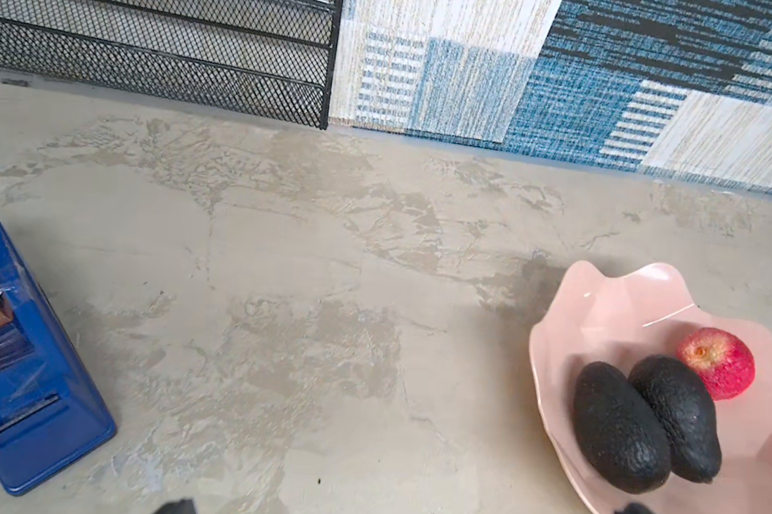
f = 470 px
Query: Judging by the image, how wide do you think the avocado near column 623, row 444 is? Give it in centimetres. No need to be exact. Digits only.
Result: 6
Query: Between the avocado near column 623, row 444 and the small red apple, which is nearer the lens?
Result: avocado
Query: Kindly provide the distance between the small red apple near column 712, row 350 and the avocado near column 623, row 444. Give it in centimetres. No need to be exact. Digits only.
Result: 13
